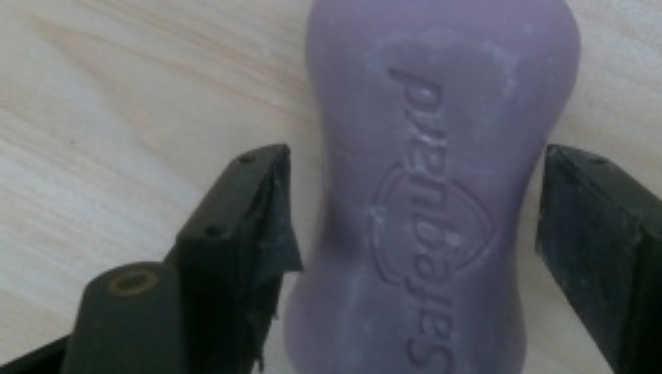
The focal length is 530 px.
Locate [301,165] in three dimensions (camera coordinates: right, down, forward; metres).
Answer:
(-0.007, -0.006, 0.133)

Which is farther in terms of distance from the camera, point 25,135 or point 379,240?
point 25,135

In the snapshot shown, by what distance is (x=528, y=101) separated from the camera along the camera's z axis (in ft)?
0.256

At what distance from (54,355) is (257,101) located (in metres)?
0.075

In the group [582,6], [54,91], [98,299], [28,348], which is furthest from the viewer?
[28,348]

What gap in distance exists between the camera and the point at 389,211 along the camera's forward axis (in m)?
0.084

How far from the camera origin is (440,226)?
0.273 ft

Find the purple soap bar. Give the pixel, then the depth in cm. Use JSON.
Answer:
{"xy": [436, 184], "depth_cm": 8.2}

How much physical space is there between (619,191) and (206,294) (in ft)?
0.200

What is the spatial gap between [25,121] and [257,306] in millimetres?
94

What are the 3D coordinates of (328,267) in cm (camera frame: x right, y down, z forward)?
(0.0, 1.3, 9.1)

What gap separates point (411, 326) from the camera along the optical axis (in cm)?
8.7

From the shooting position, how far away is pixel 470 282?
0.085 meters

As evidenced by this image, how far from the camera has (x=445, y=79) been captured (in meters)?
0.077

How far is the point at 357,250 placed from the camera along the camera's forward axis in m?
0.087

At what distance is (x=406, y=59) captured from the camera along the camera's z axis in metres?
0.077

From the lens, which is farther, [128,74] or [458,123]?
[128,74]

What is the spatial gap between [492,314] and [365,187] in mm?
30
